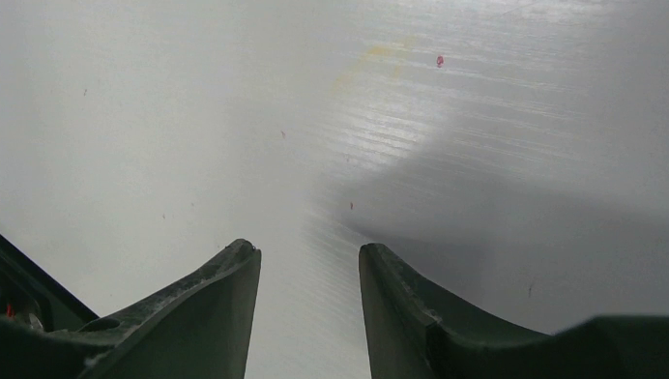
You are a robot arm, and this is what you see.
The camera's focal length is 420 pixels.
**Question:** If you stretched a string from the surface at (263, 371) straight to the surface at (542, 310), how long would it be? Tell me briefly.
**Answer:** The distance separating the surface at (263, 371) and the surface at (542, 310) is roughly 155 mm.

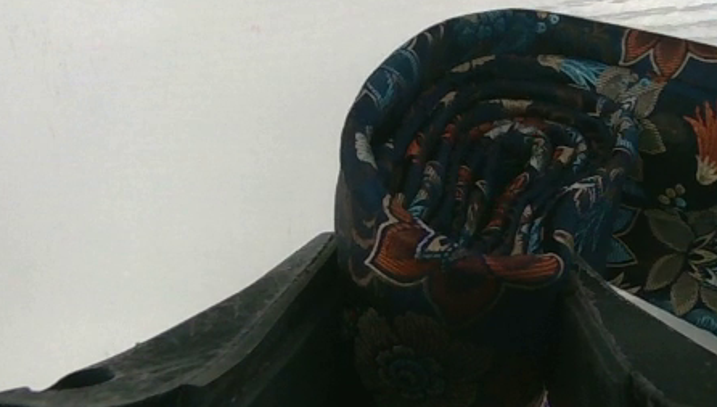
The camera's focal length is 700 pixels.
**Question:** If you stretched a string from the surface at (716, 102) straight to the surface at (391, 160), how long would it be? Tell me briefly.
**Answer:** The distance separating the surface at (716, 102) and the surface at (391, 160) is roughly 80 mm.

